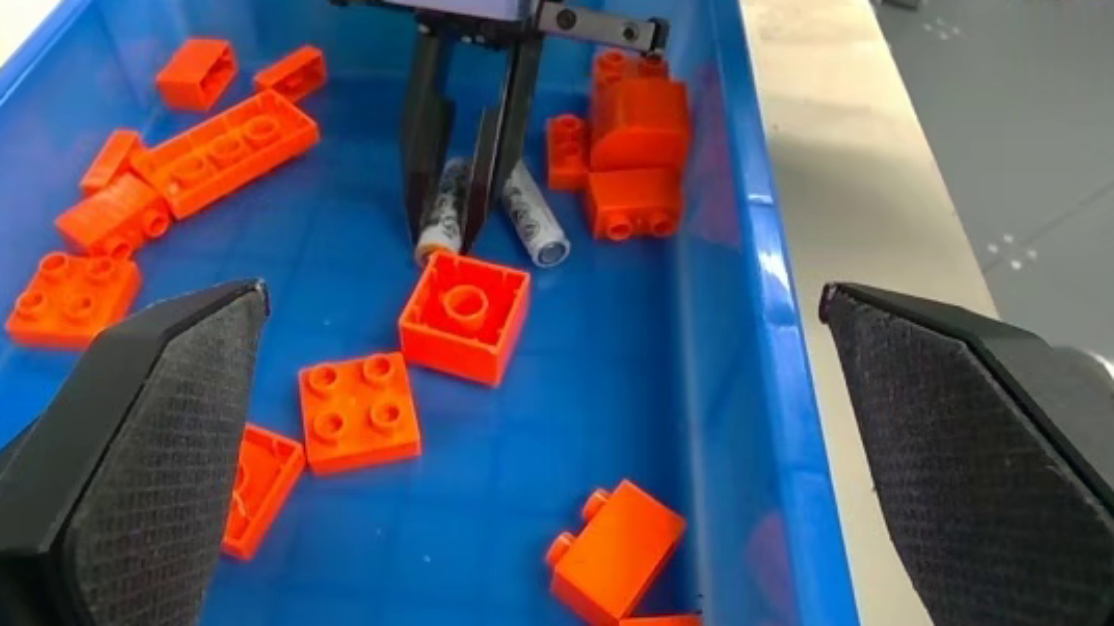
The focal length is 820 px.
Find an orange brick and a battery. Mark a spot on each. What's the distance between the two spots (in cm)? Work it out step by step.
Orange brick: at (607, 566), depth: about 19.1 cm
Battery: at (528, 213), depth: about 27.3 cm
Gap in the image plane: about 8.7 cm
Depth gap = 27.3 - 19.1 = 8.2 cm
Total distance = sqrt(gap in the image plane^2 + depth gap^2) = sqrt(8.7^2 + 8.2^2) = 12.0 cm
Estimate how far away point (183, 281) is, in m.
0.27
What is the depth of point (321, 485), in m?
0.22
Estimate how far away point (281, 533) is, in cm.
21.0
